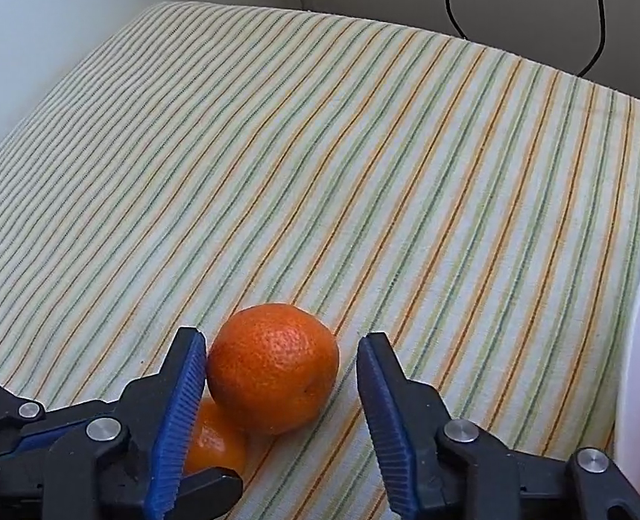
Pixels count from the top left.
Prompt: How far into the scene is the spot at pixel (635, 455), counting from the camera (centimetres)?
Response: around 7.9 cm

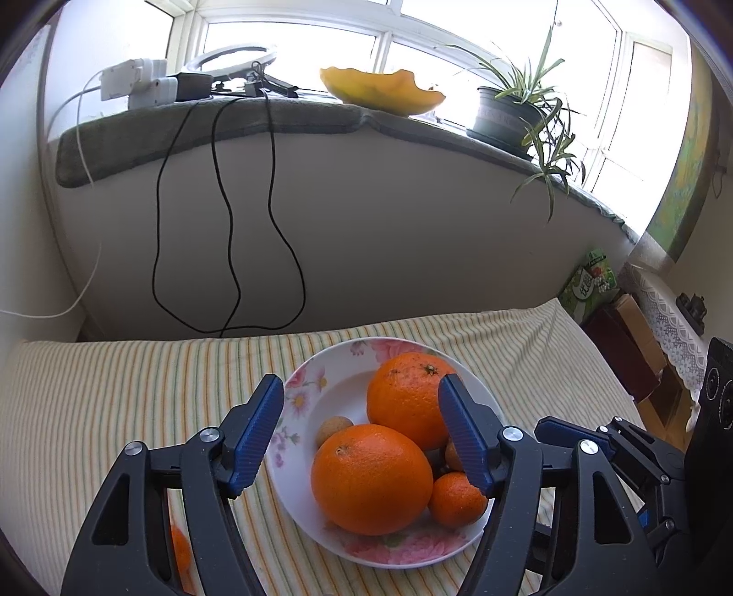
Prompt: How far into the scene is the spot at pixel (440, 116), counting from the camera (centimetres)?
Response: around 89.4 cm

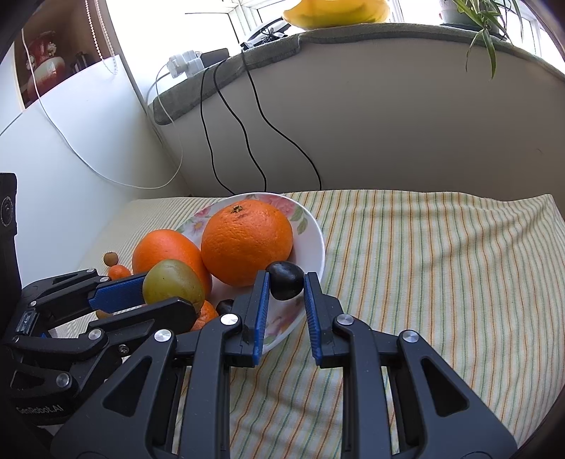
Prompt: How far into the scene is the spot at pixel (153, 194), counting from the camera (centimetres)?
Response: around 51.9 cm

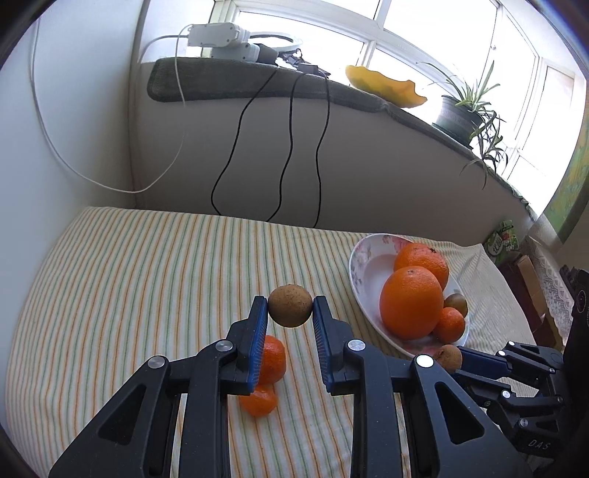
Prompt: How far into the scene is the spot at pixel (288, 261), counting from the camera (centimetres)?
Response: around 24.6 cm

